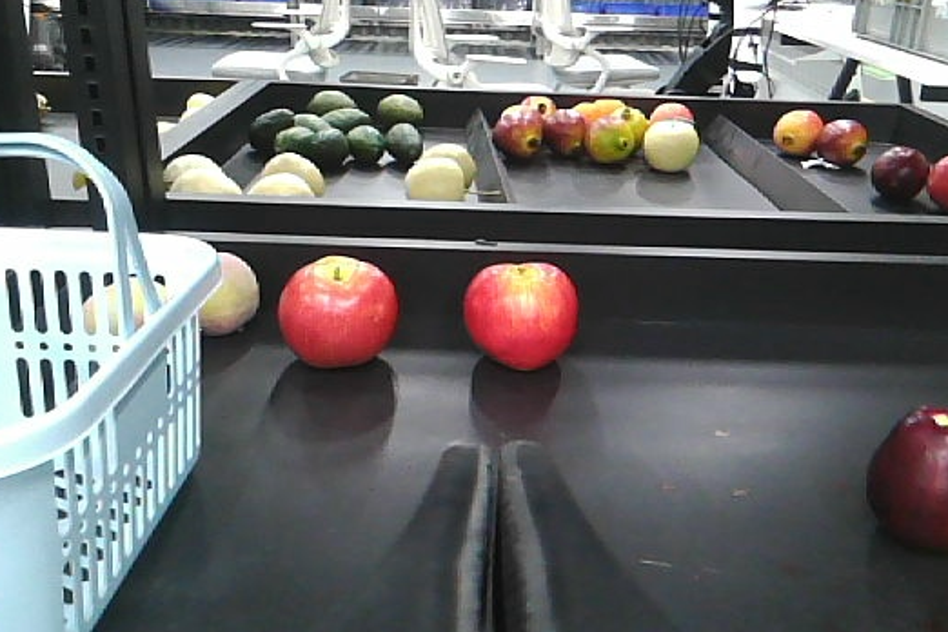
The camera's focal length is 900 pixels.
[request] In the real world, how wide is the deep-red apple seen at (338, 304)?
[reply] 3.9 inches, roughly.
